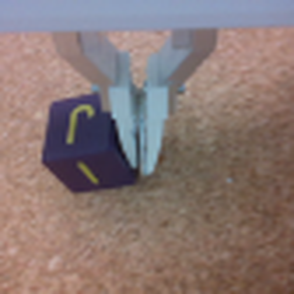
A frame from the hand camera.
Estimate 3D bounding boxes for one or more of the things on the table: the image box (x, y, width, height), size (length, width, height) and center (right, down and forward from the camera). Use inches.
1. dark purple cube: [42, 94, 94, 98], [1.4, 1.3, 1.7], [-1.0, -0.1, 7.0] in

